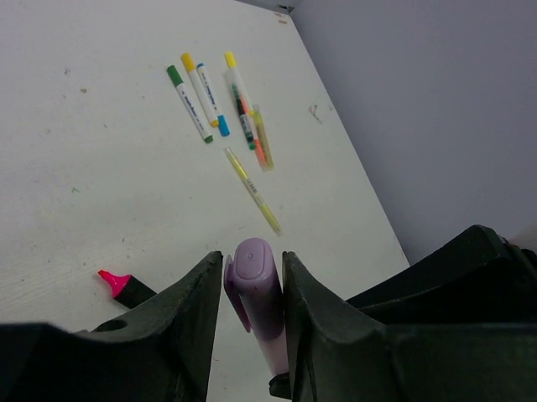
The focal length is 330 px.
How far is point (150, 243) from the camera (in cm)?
36.3
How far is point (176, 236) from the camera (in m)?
0.386
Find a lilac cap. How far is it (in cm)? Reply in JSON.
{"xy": [254, 268], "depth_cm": 12.5}
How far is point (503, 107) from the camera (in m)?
0.596
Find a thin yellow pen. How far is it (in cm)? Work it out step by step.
Location: (252, 191)
Edge pixels: (226, 148), (279, 233)
Size in the image = √((279 - 226)² + (233 - 148)²) = 100 px
Real size ≈ 15.0 cm
Distance = focal length · real size / size in the image = 330 · 15.0 / 100 = 49.5 cm
